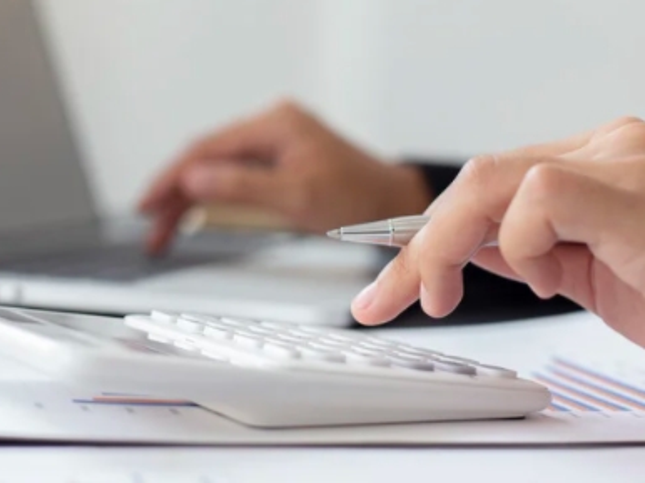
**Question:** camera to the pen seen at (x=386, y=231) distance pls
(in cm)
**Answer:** 52.6

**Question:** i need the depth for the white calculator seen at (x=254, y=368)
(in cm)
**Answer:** 45.5

